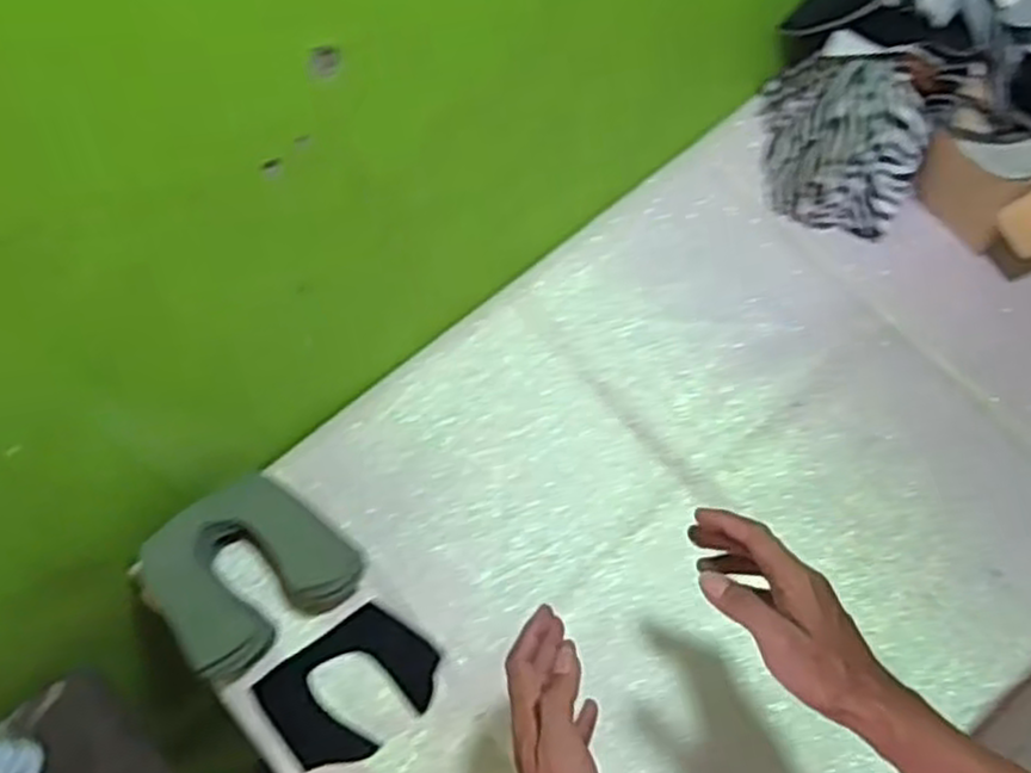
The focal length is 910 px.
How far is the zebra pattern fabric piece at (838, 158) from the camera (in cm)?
90.4
